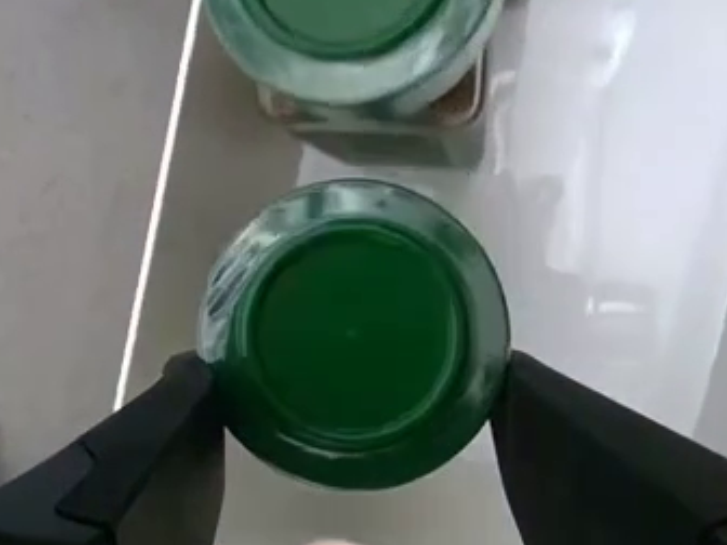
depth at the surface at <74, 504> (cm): 5.9
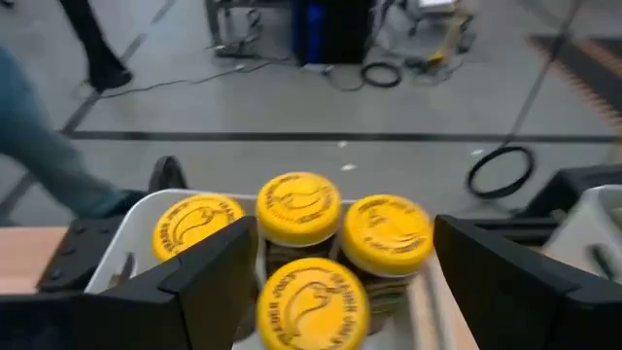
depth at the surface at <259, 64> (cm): 214.6
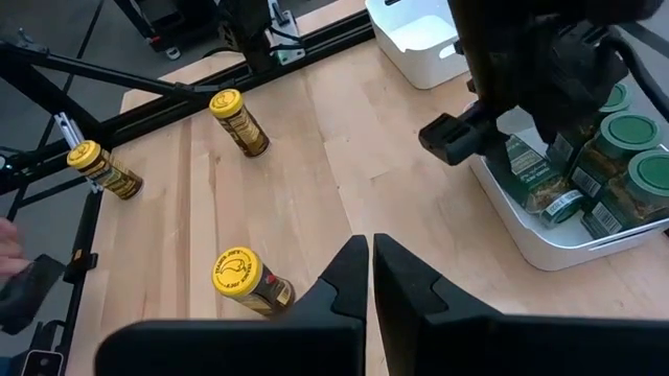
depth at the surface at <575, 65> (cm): 24.4
